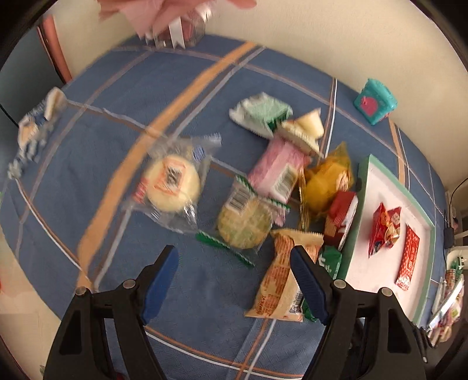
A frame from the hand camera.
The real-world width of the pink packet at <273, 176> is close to 0.049m.
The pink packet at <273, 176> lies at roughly 0.190m from the camera.
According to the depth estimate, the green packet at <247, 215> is 0.178m from the camera.
